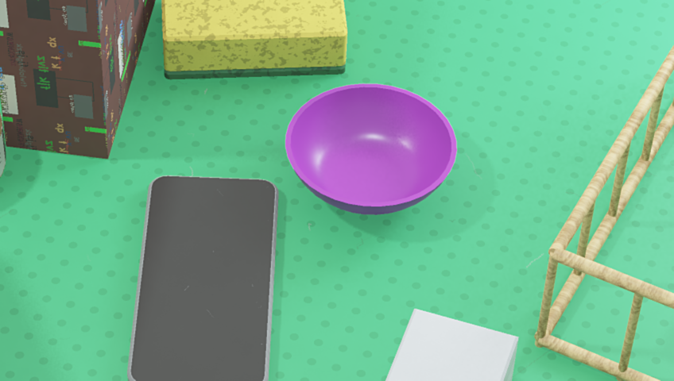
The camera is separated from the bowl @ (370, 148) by one hundred twenty-one centimetres.
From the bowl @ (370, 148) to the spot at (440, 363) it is twenty centimetres.
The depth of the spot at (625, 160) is one hundred fourteen centimetres.
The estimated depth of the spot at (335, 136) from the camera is one hundred twenty-one centimetres.
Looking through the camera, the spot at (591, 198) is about one hundred nine centimetres away.
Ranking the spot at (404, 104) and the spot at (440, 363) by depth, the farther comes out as the spot at (404, 104).
